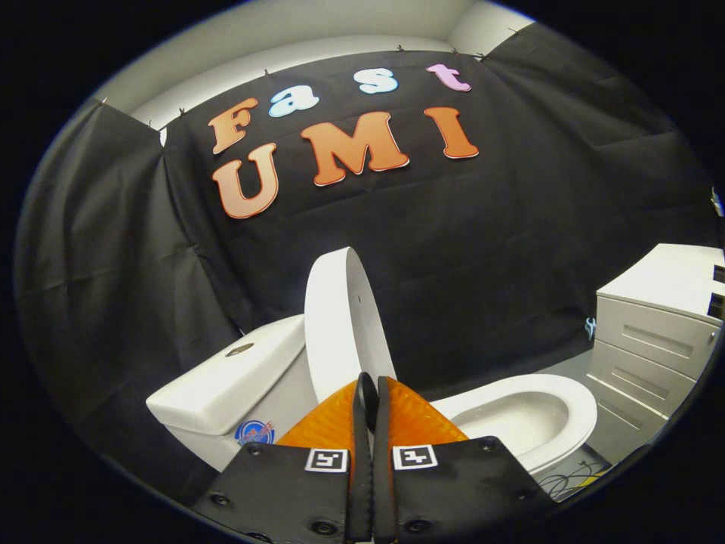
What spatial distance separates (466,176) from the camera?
82.8 cm

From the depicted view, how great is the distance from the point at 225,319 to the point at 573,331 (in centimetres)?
164.2

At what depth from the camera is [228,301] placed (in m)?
0.976

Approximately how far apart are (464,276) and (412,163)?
0.525 m

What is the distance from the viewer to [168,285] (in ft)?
2.561

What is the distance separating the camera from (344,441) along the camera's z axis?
78 mm

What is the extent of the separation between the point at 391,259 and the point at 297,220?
1.268 feet

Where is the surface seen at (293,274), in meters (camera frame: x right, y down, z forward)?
(-0.262, 0.010, 0.913)

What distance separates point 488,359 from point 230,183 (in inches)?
55.12

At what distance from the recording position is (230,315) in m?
0.973

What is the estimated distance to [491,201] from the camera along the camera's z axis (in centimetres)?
83.2

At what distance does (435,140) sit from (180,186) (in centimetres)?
116.4

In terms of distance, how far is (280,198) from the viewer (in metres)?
0.885

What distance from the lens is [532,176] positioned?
80.6 cm

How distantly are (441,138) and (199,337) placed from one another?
1.339 m

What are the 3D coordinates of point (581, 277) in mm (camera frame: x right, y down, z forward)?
(1020, 15, 822)

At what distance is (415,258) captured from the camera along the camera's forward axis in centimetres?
86.4

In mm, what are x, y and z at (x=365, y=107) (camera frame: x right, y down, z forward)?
(2, -793, 820)
